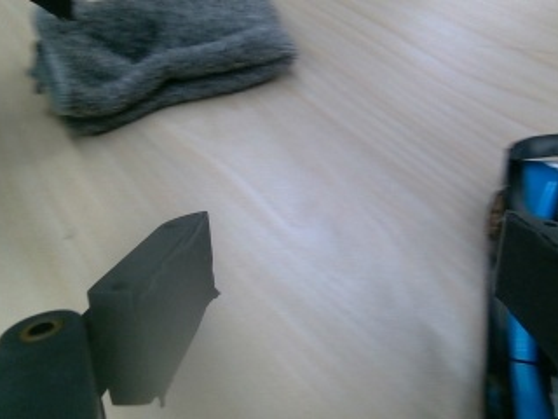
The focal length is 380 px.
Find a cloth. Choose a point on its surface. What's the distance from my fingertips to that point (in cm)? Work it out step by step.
Where the fingertips would meet: pixel (352, 231), depth ≈ 11.2 cm
Cloth: pixel (147, 56), depth ≈ 21.3 cm
Ahead = object depth − fingertip depth = 21.3 − 11.2 = 10.1 cm
Right of the fingertips ≈ -10.8 cm
Down from the fingertips ≈ -9.3 cm
Distance = √(ahead² + right² + down²) = √(10.1² + (-10.8)² + (-9.3)²) = 17.5 cm
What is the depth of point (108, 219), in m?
0.19
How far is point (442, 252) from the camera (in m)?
0.16
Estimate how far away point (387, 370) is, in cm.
14.2
